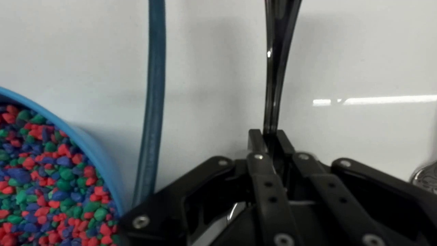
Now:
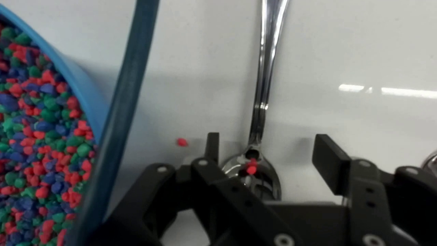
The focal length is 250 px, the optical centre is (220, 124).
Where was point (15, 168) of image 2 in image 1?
[29, 239]
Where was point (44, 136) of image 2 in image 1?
[59, 205]
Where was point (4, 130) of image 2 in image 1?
[17, 203]
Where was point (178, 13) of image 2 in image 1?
[173, 74]
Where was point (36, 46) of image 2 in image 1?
[51, 124]
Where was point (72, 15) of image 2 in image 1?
[75, 85]
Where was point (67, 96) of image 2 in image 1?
[83, 166]
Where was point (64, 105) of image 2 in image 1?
[80, 174]
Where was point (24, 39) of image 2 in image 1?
[39, 119]
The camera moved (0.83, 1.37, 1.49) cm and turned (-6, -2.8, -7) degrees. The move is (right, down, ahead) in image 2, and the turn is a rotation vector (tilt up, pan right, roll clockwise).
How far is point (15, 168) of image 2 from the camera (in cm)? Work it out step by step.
In image 1: (29, 239)
Lens distortion: small
Without the rotation = (29, 239) rotated by (6, 2.8, 7) degrees = (44, 184)
Shift in x = 44 - 15 = 29 px
Pixels from centre = 44 - 220 = -176 px
Depth = (focal length * move right - pixels from centre * move ahead) / shift = (250 * 0.83 - (-176) * 1.49) / 29 = (207.5 - (-262.24)) / 29 = 469.74 / 29 = 16.2 cm
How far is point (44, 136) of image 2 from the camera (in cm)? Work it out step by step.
In image 1: (59, 205)
Lens distortion: small
Without the rotation = (59, 205) rotated by (6, 2.8, 7) degrees = (73, 157)
Shift in x = 73 - 44 = 29 px
Pixels from centre = 73 - 220 = -147 px
Depth = (focal length * move right - pixels from centre * move ahead) / shift = (250 * 0.83 - (-147) * 1.49) / 29 = (207.5 - (-219.03)) / 29 = 426.53 / 29 = 14.7 cm
